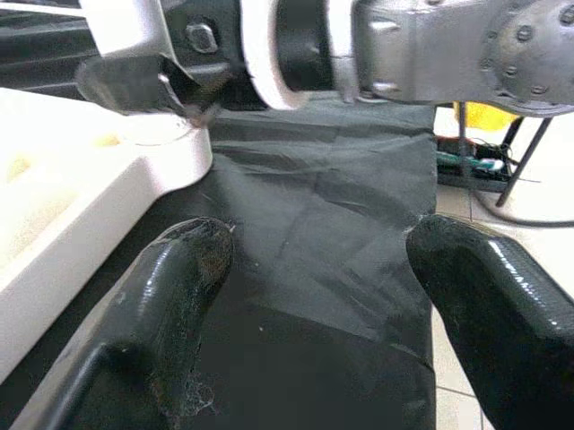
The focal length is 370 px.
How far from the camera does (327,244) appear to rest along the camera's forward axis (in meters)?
0.214

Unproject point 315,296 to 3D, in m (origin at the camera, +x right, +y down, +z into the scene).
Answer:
(0.012, 0.041, 0.189)

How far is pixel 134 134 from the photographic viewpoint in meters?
0.223

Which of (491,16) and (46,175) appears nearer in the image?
(491,16)

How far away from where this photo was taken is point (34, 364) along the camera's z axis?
16.9 centimetres

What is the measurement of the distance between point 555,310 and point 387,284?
0.441ft

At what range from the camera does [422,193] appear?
0.793ft

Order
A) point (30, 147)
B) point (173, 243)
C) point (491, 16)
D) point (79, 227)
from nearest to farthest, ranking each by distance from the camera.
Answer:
point (173, 243) < point (491, 16) < point (79, 227) < point (30, 147)

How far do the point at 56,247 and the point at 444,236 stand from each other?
17.9cm

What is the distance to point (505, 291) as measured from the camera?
2.52 inches

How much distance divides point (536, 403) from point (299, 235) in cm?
16.4

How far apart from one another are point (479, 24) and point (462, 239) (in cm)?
9.1

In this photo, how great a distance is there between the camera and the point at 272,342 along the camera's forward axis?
17.2cm

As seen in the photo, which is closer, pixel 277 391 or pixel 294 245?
pixel 277 391

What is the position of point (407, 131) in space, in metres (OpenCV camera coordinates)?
(0.094, -0.069, 0.294)

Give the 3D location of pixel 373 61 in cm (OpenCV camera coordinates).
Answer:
(3.2, -6.1, 14.2)

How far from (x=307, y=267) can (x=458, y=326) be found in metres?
0.127

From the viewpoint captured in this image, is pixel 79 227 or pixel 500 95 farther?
pixel 79 227

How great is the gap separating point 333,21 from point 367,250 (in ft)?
0.398

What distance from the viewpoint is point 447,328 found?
8.2cm

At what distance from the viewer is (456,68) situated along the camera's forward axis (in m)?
0.138

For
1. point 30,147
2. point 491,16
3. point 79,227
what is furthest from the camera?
point 30,147

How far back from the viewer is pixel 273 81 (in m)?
0.148
